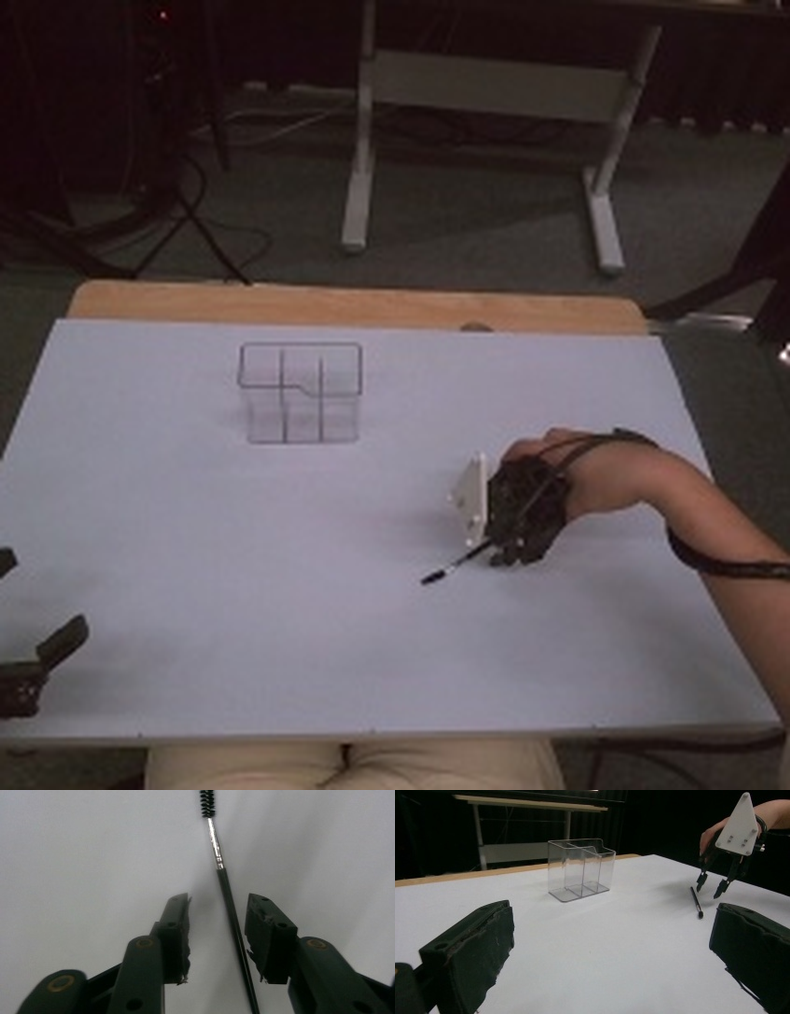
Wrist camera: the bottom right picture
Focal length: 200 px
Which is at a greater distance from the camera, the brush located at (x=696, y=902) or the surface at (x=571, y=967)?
the brush located at (x=696, y=902)

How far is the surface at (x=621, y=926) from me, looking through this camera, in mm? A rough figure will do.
327 mm

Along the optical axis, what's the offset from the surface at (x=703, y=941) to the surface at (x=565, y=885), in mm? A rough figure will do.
52 mm

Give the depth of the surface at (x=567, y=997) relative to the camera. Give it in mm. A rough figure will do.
203 mm

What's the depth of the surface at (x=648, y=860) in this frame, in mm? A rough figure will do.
732 mm

